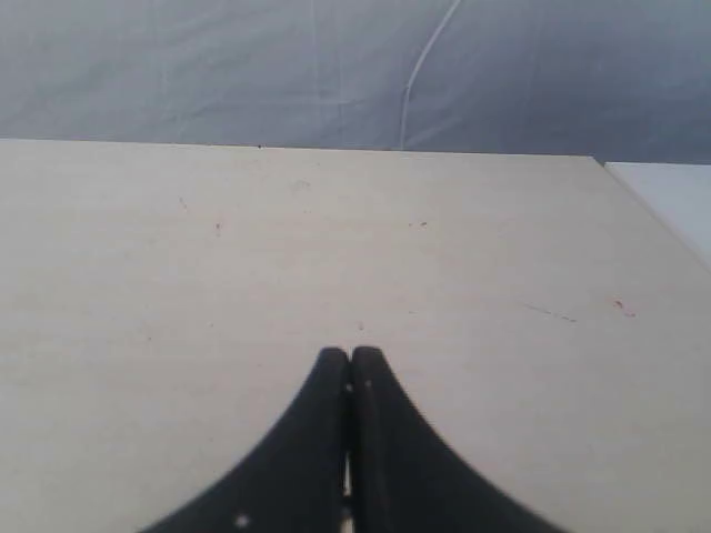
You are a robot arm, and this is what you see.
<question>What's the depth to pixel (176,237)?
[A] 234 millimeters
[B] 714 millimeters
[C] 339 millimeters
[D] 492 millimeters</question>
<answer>D</answer>
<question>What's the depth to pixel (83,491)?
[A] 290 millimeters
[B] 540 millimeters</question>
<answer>A</answer>
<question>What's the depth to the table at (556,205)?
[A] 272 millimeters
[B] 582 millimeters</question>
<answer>B</answer>
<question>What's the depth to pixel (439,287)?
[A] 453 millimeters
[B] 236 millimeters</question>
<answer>A</answer>
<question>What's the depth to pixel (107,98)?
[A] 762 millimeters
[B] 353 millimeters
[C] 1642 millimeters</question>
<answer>A</answer>
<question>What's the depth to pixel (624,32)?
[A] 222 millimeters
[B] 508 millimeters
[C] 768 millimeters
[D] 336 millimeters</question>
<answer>C</answer>
